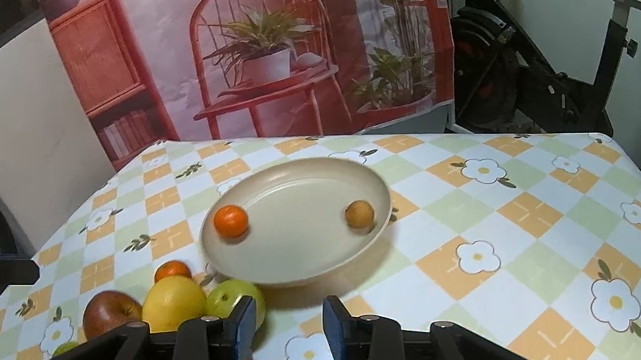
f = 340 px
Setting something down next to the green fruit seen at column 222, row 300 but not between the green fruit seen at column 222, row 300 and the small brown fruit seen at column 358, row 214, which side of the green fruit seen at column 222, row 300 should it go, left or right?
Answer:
left
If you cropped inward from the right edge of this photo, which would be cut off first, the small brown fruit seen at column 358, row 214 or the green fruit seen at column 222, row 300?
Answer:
the small brown fruit
